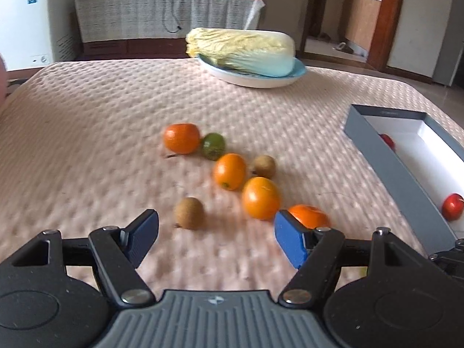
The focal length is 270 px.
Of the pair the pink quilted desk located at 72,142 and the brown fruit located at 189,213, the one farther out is the pink quilted desk.
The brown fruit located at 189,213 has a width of 2.4cm.
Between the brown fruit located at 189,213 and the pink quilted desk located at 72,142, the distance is 17.9cm.
